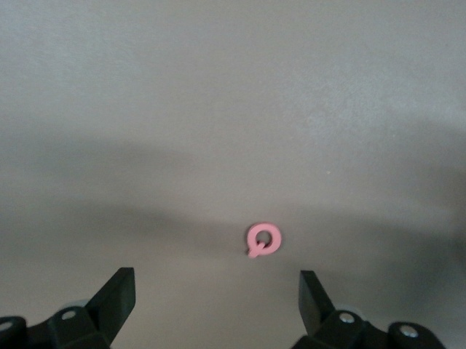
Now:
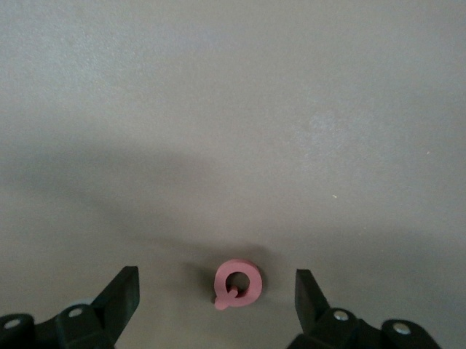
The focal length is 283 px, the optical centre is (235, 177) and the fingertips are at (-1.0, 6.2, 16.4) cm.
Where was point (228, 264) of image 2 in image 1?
[256, 225]
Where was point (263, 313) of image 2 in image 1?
[284, 258]
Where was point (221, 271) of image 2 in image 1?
[251, 231]
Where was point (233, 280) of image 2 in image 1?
[260, 236]
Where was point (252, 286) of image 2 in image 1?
[274, 239]
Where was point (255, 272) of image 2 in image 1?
[276, 230]
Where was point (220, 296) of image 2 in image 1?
[252, 249]
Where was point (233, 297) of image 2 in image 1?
[261, 248]
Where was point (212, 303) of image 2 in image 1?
[246, 254]
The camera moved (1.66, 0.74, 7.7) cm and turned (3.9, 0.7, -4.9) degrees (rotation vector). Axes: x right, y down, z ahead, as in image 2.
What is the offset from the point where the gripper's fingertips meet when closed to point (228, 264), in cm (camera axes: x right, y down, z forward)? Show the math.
In image 1: (256, 225)
Lens distortion: small, but there's too little parallax to triangulate reliably
Depth ~ 18.8 cm
Right of the camera = (x - centre x) * depth / focal length = (228 - 235) * 18.8 / 283 = -0.5 cm
Down from the camera = (y - centre y) * depth / focal length = (264 - 177) * 18.8 / 283 = 5.8 cm
From the fingertips = (right, down, depth) - fingertips = (-0.5, 5.8, 18.8) - (-1.0, 6.2, 16.4) = (0.5, -0.4, 2.4) cm
Between the fingers? no
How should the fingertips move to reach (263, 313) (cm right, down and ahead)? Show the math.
In image 1: (284, 258)
Lens distortion: small
Without the rotation = (284, 258) rotated by (-3.9, -0.7, 4.9) degrees = (273, 283)
Shift in y = 283 - 313 = -30 px
Pixels from centre = 283 - 177 = 106 px
Depth = (focal length * move down - pixels from centre * move ahead) / shift = (283 * 0.74 - 106 * 7.7) / (-30) = (209.42 - 816.2) / (-30) = -606.78 / (-30) = 20.2 cm
Right of the camera = (x - centre x) * depth / focal length = (263 - 235) * 20.2 / 283 = 2.0 cm
Down from the camera = (y - centre y) * depth / focal length = (313 - 177) * 20.2 / 283 = 9.7 cm
From the fingertips = (right, down, depth) - fingertips = (2.0, 9.7, 20.2) - (-1.0, 6.2, 16.4) = (3.0, 3.5, 3.8) cm
Between the fingers? no
